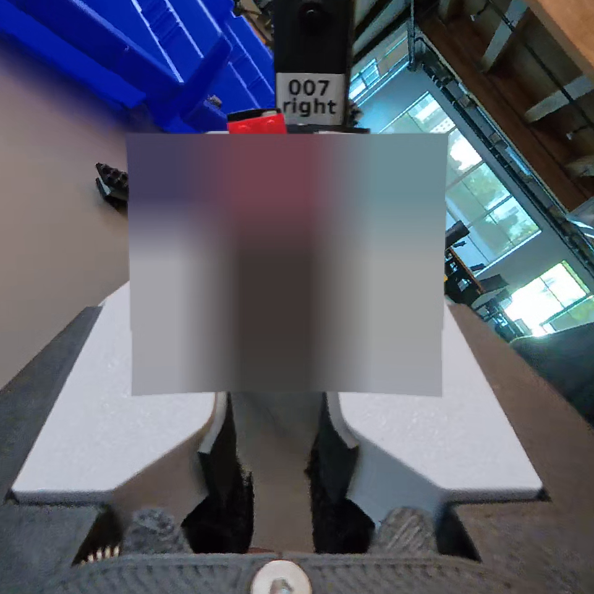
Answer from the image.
> In three-dimensional space, how far apart are point 559,4 and point 46,554?
[A] 539.0 cm
[B] 259.5 cm
A
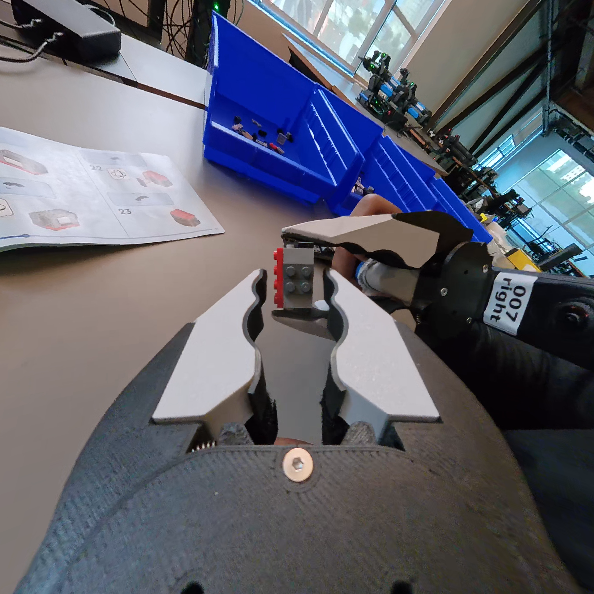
> In three-dimensional space, how far apart are point 400,101 and the open paper instruction booklet seen at 96,196?
[A] 148.3 cm
[B] 58.2 cm
[C] 236.8 cm
[D] 92.9 cm
C
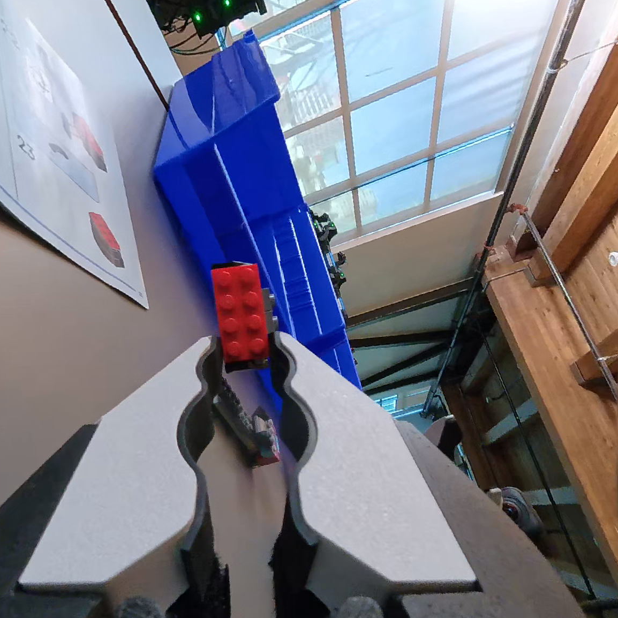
> In three-dimensional space, how far apart are the red brick seen at 240,319 and point 281,541?
[A] 25.8 cm
[B] 12.1 cm
A
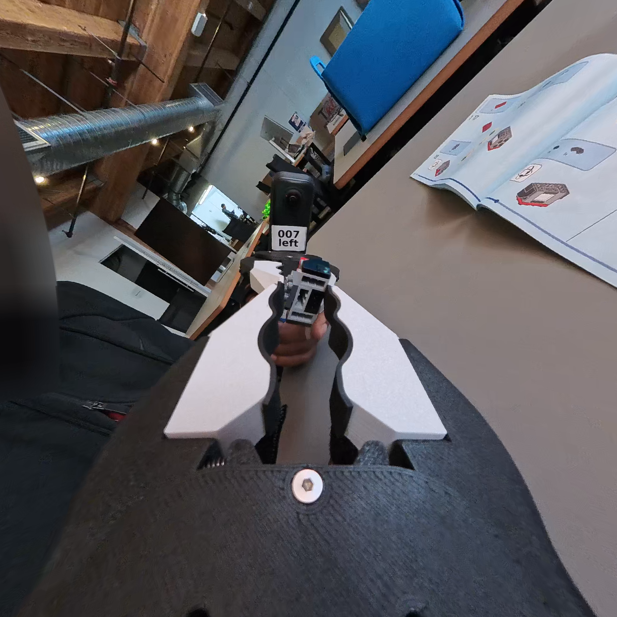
> In three-dimensional space, how far apart are point 429,395 and the open instruction booklet seen at 541,173?
[A] 21.8 cm
[B] 32.3 cm
A
